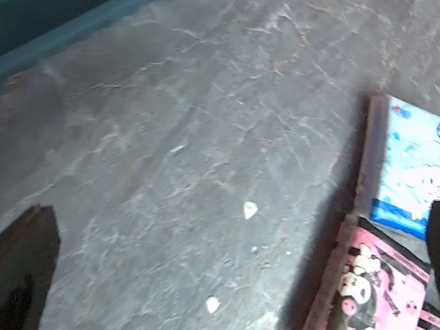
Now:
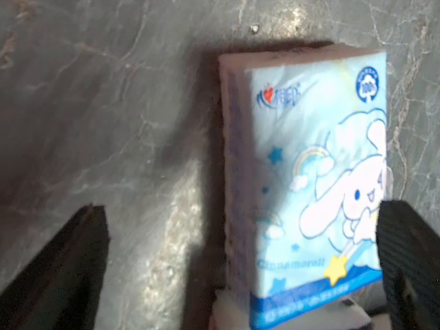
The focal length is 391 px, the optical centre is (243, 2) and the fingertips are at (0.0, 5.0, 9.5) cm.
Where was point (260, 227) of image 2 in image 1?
[383, 166]
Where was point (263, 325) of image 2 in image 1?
[377, 216]
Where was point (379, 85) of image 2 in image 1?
out of view
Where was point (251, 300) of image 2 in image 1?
[373, 200]
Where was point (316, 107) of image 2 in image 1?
[416, 125]
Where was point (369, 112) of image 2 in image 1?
out of view
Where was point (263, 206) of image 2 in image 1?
[386, 155]
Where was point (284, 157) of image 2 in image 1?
[399, 138]
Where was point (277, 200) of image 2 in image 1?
[393, 156]
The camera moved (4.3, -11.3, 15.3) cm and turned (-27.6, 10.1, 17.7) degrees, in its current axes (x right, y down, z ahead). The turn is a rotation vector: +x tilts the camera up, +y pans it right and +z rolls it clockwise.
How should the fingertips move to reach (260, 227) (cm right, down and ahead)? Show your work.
Match in image 1: (383, 166)
Lens distortion: small
Without the rotation = (383, 166) rotated by (27.6, -10.1, -17.7) degrees = (315, -66)
Shift in y = -66 - 227 = -293 px
Pixels from centre = -66 - 2 = -68 px
Depth = (focal length × move down - pixels from centre × move ahead) / shift = (391 × (-11.3) - (-68) × 15.3) / (-293) = (-4418.3 - (-1040.4)) / (-293) = -3377.9 / (-293) = 11.5 cm
Right of the camera ≈ 0.5 cm
Down from the camera ≈ 6.2 cm
From the fingertips = (right, down, depth) - fingertips = (0.5, 6.2, 11.5) - (0.0, 5.0, 9.5) = (0.5, 1.2, 2.0) cm
Between the fingers? no
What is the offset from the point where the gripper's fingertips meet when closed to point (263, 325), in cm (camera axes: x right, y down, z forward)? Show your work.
Match in image 1: (377, 216)
Lens distortion: small
Without the rotation = (377, 216) rotated by (27.6, -10.1, -17.7) degrees = (317, -25)
Shift in y = -25 - 325 = -350 px
Pixels from centre = -25 - 2 = -27 px
Depth = (focal length × move down - pixels from centre × move ahead) / shift = (391 × (-11.3) - (-27) × 15.3) / (-350) = (-4418.3 - (-413.1)) / (-350) = -4005.2 / (-350) = 11.4 cm
Right of the camera ≈ 0.6 cm
Down from the camera ≈ 8.8 cm
From the fingertips = (right, down, depth) - fingertips = (0.6, 8.8, 11.4) - (0.0, 5.0, 9.5) = (0.6, 3.8, 1.9) cm
Between the fingers? no
